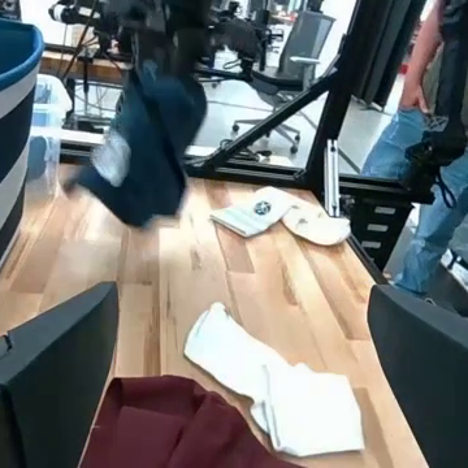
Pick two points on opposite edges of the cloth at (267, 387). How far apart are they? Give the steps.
Physical size: about 20.1 cm
Opposite edges: (187, 340), (363, 444)
Size in pixels = sqrt((363 - 187)^2 + (444 - 340)^2) = 204 px
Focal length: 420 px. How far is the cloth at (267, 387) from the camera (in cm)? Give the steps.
Distance from the camera = focal length * physical size / size in pixels = 420 * 20.1 / 204 = 41.4 cm
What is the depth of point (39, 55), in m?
0.396
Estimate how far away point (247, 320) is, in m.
0.523
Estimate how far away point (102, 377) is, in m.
0.097
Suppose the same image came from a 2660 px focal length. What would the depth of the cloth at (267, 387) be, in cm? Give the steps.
Distance from the camera = focal length * physical size / size in pixels = 2660 * 20.1 / 204 = 262.1 cm
